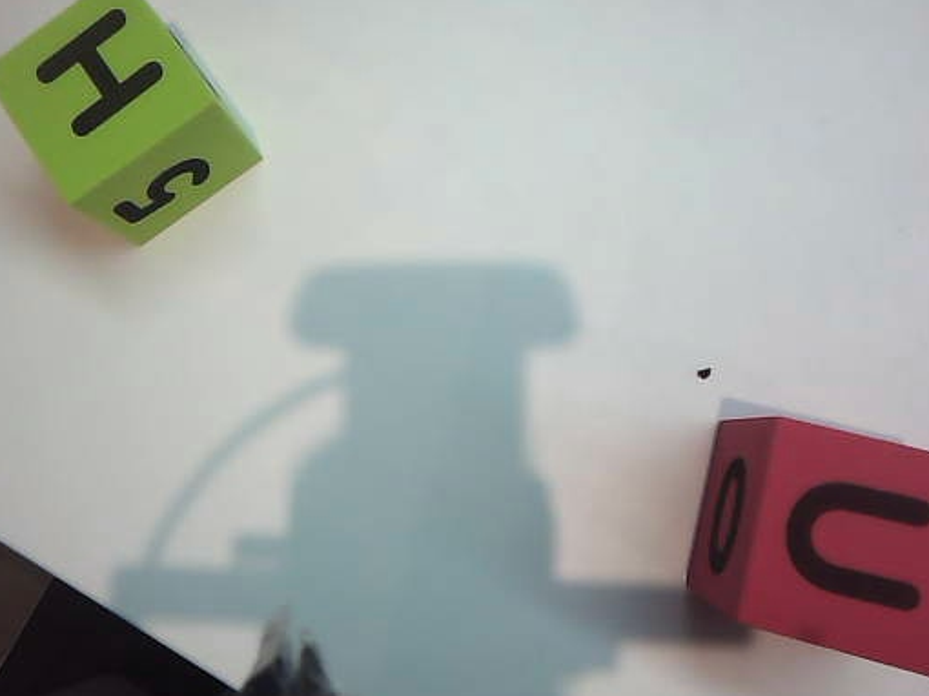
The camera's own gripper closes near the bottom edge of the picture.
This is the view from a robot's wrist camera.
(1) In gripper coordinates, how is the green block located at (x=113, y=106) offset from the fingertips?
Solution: Left 0.066 m / up 0.016 m / forward 0.169 m
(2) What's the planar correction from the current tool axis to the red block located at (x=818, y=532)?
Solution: Right 0.113 m / down 0.059 m
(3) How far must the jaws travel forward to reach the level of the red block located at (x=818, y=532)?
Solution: 0.083 m
